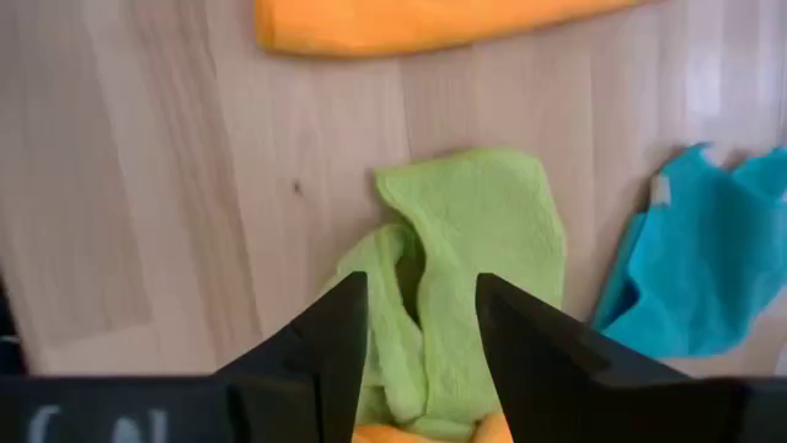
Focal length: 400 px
Operator: distance gripper fingertips→the cloth at (471, 198), in centimeters? Format: JSON
Robot: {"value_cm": 12.3}
Operator: How far ahead along the tool axis is the orange towel at (304, 26) from the TCP, in centimeters? Format: JSON
Robot: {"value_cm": 10.7}
Operator: Does the robot need to move its hand up or down, as its camera sees things, to point at the orange towel at (304, 26)? Format: JSON
Robot: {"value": "up"}
Operator: How far do I shift left or right to line up with the orange towel at (304, 26), in centimeters? Format: JSON Use signs: + is right.
Robot: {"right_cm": -5.2}
